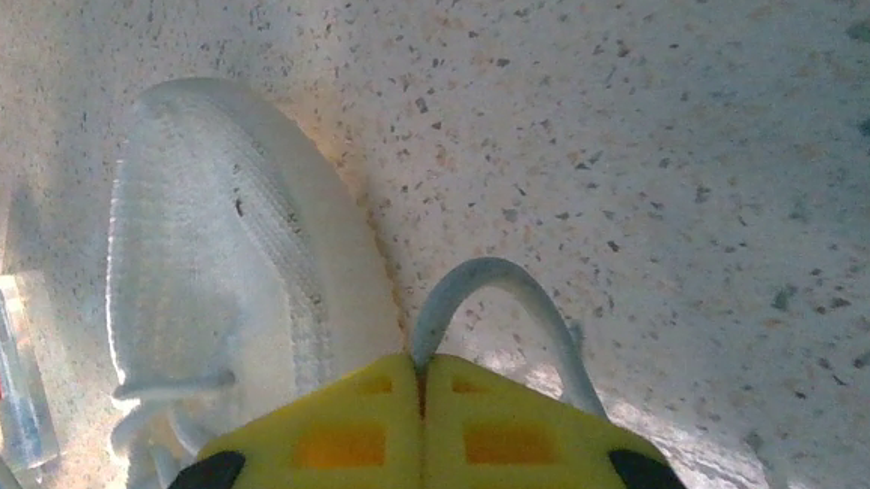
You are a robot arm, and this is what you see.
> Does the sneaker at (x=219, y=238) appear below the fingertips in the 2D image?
no
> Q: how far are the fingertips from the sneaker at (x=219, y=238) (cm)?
~13.7 cm
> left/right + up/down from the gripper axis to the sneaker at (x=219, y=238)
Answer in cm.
left: 7.2 cm; down: 4.3 cm
